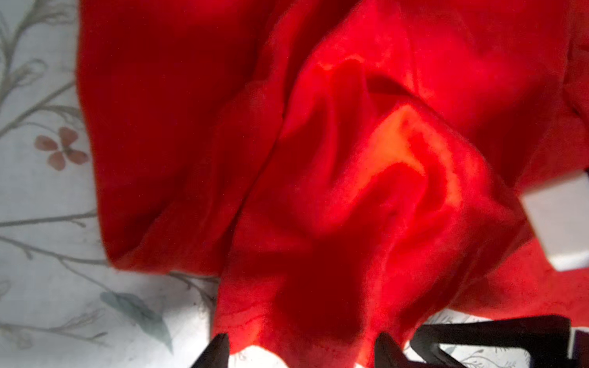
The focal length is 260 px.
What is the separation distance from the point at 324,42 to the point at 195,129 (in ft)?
0.160

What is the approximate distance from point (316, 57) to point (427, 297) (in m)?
0.131

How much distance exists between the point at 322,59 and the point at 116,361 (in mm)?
125

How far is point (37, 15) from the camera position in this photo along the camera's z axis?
0.260 ft

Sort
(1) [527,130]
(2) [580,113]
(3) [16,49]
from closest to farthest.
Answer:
1. (3) [16,49]
2. (1) [527,130]
3. (2) [580,113]

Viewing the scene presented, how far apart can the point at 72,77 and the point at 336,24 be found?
0.082 m

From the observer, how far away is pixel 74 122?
0.280 feet

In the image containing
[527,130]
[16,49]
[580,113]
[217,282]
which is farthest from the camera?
[580,113]

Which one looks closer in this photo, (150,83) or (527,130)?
(150,83)

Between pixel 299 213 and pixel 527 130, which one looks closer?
pixel 299 213

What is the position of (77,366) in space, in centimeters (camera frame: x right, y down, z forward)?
(-7.6, 6.0, 9.2)

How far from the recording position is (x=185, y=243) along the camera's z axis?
0.258 ft

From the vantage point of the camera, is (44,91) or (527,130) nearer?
(44,91)

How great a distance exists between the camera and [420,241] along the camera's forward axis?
4.67 inches

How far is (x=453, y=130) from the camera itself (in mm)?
103

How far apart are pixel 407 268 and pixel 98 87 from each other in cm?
13.6

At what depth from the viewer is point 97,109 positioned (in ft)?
0.254

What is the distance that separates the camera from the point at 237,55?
0.310ft

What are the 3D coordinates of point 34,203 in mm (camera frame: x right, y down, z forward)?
(-80, 6, 83)

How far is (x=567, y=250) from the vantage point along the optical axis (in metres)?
0.090

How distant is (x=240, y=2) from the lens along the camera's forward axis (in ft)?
0.309

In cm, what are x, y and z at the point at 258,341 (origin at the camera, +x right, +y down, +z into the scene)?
(-1.5, 6.1, 10.7)

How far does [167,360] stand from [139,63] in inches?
4.04
